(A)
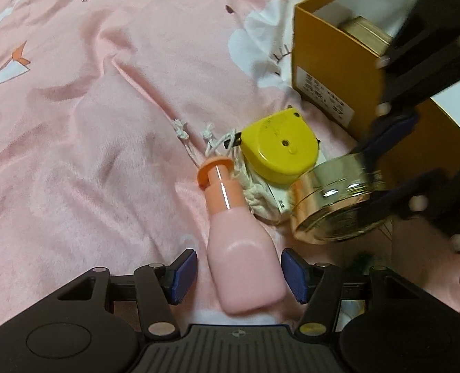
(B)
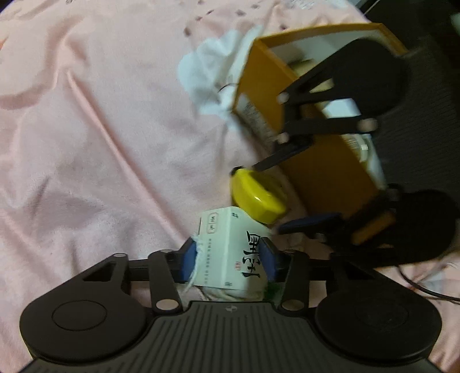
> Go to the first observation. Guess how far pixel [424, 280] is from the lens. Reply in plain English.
The depth at pixel [424, 280] is 17.5 cm.
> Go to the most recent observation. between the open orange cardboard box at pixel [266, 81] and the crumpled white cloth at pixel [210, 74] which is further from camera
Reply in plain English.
As for the open orange cardboard box at pixel [266, 81] and the crumpled white cloth at pixel [210, 74], the farther away is the crumpled white cloth.
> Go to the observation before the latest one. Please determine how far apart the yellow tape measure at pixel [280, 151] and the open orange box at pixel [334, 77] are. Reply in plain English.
Between the yellow tape measure at pixel [280, 151] and the open orange box at pixel [334, 77], the distance is 8.7 cm.
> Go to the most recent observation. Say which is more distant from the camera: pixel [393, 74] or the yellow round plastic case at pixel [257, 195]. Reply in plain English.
Comparing how far pixel [393, 74] and the yellow round plastic case at pixel [257, 195] are from the camera, the farther is the yellow round plastic case at pixel [257, 195].
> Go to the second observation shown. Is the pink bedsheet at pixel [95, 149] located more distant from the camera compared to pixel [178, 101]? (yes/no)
no
